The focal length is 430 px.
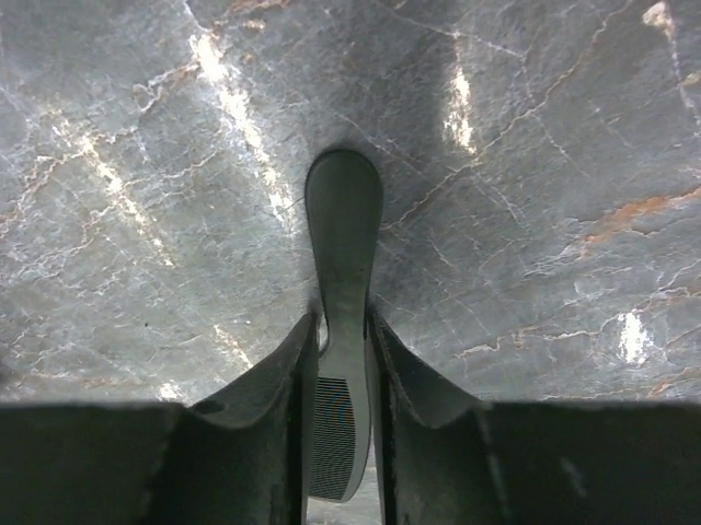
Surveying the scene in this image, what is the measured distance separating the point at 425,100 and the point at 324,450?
0.154 m

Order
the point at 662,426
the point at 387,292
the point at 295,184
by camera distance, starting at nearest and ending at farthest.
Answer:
the point at 662,426, the point at 295,184, the point at 387,292

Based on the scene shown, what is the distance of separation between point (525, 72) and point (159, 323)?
142 millimetres

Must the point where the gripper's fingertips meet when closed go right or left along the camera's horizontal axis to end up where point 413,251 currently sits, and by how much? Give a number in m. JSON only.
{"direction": "right", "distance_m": 0.022}

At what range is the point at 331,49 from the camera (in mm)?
96

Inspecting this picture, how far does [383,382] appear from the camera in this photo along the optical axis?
102 mm

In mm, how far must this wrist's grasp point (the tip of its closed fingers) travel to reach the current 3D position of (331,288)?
17

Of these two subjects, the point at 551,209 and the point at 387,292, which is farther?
the point at 387,292

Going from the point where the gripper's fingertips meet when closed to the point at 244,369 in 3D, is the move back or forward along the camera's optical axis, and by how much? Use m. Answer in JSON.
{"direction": "forward", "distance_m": 0.023}

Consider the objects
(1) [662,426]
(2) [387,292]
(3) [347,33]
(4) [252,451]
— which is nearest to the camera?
(1) [662,426]

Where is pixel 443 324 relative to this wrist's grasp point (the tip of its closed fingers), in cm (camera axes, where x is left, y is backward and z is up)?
(-3.5, -0.1, 0.0)

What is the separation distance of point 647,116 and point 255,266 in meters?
0.114

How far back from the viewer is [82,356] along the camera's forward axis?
172 mm

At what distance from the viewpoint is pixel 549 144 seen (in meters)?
0.107

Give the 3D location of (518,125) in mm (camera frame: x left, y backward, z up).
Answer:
(-42, -105, 34)

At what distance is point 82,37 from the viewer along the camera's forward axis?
0.320ft

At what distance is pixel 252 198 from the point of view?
12.2cm

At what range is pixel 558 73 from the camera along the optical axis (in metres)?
0.097

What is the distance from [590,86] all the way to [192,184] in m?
0.104

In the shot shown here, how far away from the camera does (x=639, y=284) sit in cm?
13.4

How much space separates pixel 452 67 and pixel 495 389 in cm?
12.6

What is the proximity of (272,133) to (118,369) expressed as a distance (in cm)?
12.7

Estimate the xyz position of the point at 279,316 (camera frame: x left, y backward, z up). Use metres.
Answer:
(0.024, -0.152, -0.019)

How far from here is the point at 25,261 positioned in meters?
0.142

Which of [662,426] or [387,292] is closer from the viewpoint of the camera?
[662,426]

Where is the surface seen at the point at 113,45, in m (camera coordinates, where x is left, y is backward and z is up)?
(0.054, -0.098, 0.051)

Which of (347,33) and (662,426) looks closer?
(662,426)
